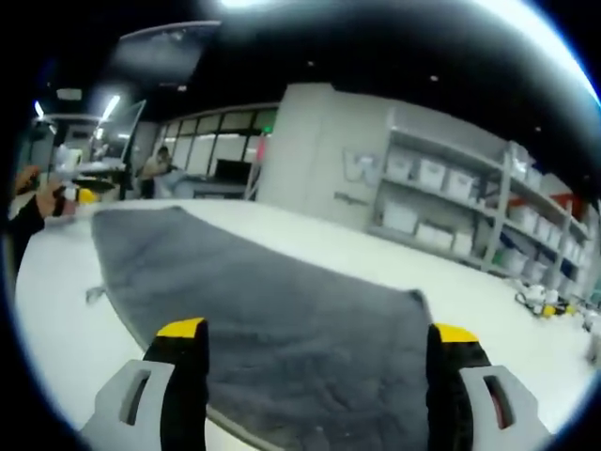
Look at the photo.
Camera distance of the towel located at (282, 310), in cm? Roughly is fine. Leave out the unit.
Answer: 23
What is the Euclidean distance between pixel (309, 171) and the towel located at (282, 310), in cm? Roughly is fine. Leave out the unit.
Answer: 270
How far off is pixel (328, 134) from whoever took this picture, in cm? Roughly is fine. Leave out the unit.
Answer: 264
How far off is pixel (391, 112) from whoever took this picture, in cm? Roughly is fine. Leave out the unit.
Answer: 176
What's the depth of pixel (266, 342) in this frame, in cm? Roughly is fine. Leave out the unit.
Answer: 17
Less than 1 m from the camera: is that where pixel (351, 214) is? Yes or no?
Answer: no
